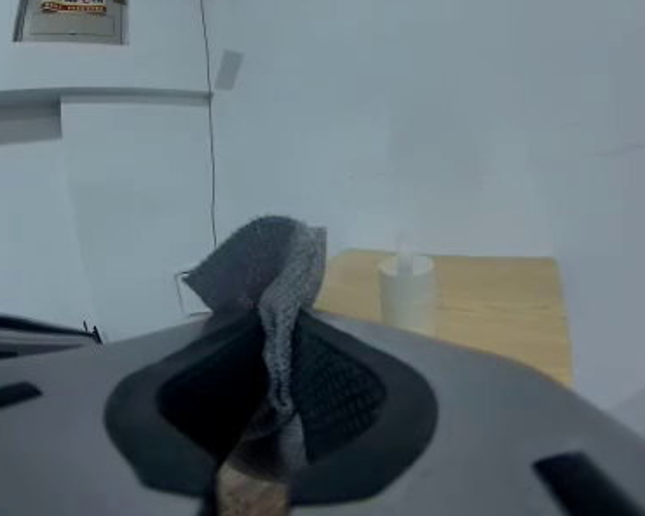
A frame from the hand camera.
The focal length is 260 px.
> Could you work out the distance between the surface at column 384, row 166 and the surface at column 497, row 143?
31.3 centimeters.
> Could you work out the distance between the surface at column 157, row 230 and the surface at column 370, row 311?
89.6 centimeters.
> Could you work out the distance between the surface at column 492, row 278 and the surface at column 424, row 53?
57.1 centimeters.
